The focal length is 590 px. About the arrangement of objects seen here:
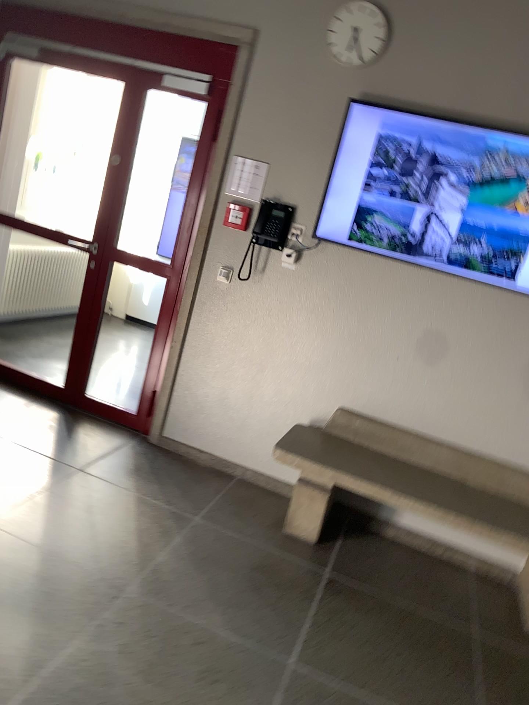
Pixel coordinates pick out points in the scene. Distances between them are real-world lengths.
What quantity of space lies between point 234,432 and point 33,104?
2932mm

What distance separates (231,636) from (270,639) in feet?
0.51

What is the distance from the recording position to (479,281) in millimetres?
2963

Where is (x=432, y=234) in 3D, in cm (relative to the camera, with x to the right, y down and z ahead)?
(85, -59, 300)

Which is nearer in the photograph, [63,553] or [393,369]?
[63,553]

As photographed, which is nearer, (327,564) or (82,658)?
(82,658)

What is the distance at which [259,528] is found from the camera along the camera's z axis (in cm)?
303

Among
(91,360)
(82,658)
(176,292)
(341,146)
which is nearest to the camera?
(82,658)

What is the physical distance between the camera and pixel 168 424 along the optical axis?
12.0 feet

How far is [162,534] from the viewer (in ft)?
8.97

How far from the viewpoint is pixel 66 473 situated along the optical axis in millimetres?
3047

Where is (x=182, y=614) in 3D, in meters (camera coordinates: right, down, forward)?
(-0.32, 1.01, 2.25)

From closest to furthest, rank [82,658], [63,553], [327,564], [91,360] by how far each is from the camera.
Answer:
[82,658], [63,553], [327,564], [91,360]

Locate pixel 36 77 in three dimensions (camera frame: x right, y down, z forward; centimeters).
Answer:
(-167, -199, 429)

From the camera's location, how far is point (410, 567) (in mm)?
3076

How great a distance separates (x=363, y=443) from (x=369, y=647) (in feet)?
3.68

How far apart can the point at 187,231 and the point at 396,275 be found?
1240 mm

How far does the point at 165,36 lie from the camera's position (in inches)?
133

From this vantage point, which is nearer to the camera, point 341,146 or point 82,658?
point 82,658

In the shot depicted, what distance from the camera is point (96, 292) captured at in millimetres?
3715

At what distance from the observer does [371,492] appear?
9.14ft

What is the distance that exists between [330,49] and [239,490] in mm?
2454

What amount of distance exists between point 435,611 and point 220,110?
9.25ft
